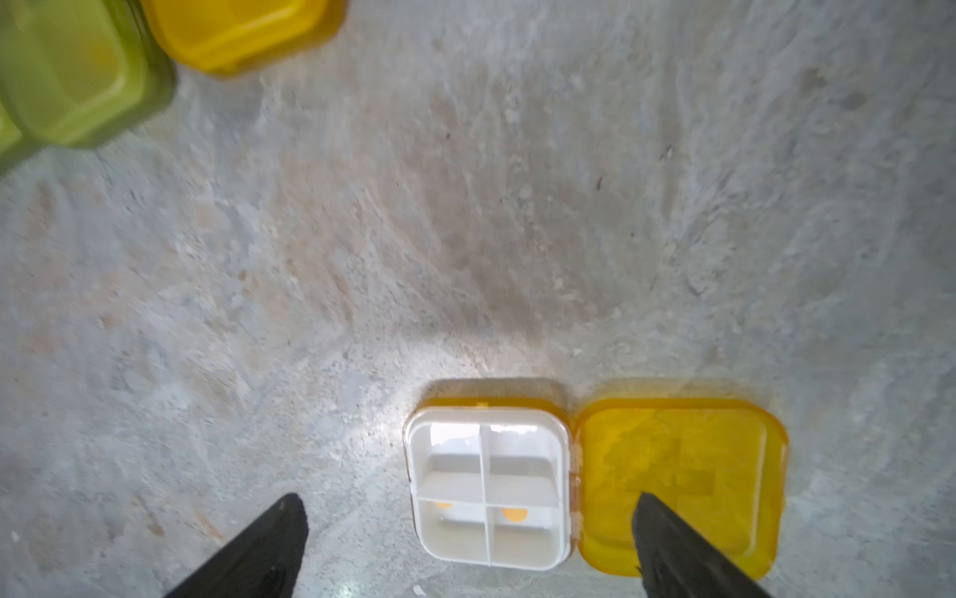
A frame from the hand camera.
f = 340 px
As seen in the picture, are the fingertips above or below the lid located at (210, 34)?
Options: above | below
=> below
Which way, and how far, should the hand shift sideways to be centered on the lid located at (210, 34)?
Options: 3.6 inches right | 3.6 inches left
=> 3.6 inches left
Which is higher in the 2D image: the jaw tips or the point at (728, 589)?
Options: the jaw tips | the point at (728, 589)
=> the jaw tips
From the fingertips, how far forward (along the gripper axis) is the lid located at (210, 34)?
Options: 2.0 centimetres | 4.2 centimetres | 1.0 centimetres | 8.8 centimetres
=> 8.8 centimetres
